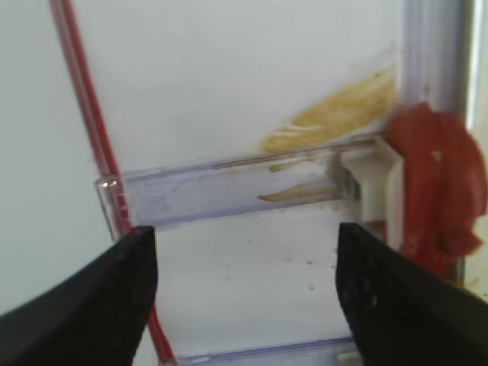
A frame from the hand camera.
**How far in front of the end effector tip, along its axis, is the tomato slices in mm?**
37

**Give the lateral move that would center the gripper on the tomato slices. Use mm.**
right by 76

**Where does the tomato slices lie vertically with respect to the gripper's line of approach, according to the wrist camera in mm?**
up by 3

